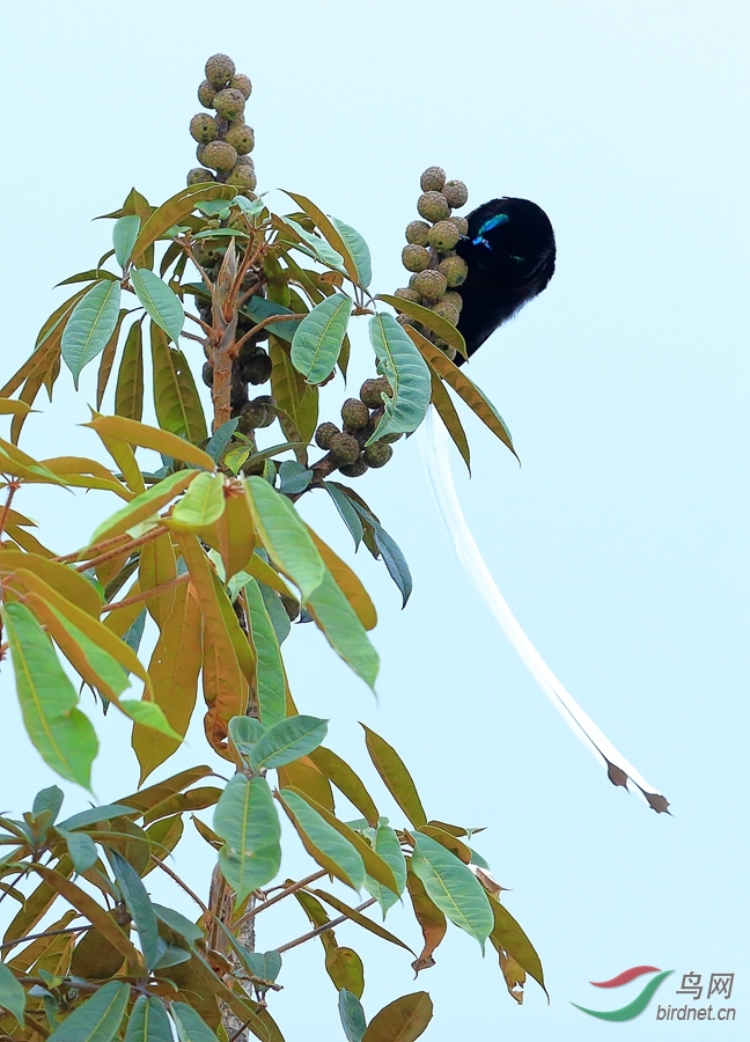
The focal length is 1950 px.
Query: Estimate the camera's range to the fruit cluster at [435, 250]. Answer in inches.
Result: 69.3
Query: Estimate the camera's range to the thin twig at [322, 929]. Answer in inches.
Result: 61.5
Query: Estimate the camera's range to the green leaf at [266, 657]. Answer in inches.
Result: 57.7
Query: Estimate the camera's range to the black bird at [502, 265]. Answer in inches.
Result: 72.0
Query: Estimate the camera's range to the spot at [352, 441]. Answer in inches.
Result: 68.0
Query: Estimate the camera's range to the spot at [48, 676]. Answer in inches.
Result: 45.4
